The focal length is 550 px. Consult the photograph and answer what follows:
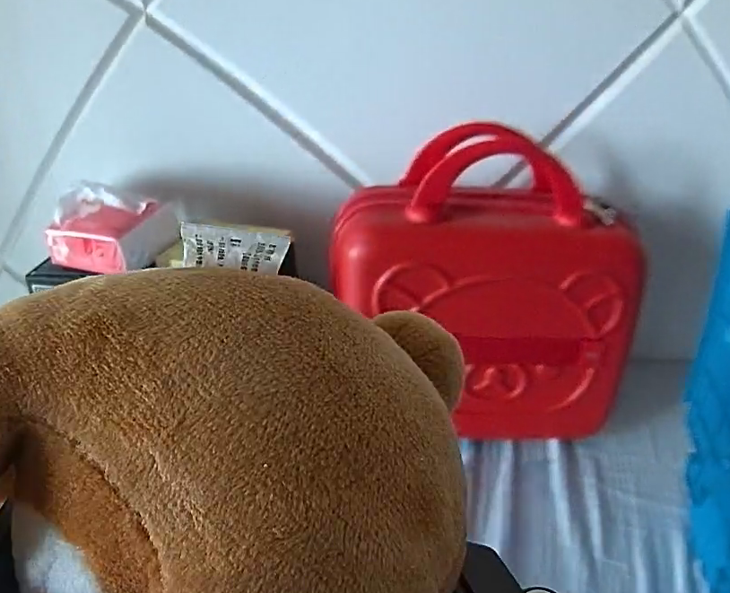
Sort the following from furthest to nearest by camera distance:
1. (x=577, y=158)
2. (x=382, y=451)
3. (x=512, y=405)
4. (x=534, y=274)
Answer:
(x=577, y=158)
(x=512, y=405)
(x=534, y=274)
(x=382, y=451)

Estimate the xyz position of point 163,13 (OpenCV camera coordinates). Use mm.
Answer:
(-192, -302, 497)

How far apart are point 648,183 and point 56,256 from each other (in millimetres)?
641

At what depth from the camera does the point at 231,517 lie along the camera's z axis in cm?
6.2

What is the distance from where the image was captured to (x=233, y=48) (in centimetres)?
51.7

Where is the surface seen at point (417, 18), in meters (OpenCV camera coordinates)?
(0.065, -0.273, 0.500)

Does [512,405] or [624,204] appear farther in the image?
[624,204]

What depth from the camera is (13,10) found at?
1.578ft

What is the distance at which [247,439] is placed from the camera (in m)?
0.067

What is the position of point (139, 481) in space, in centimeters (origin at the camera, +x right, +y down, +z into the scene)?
(-2.8, 2.4, 6.4)

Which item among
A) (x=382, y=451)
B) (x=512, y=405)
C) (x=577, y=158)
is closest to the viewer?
(x=382, y=451)

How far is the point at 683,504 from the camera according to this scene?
1.463 ft

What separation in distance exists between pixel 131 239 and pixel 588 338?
16.21 inches

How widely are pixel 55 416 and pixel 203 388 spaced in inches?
0.91

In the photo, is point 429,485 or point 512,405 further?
point 512,405

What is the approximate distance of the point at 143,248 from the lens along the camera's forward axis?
469 millimetres

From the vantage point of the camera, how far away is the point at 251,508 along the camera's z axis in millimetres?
63

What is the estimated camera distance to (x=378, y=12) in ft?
1.634

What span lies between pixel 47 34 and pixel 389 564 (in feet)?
2.131

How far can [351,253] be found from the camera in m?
0.445

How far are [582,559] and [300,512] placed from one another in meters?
0.436
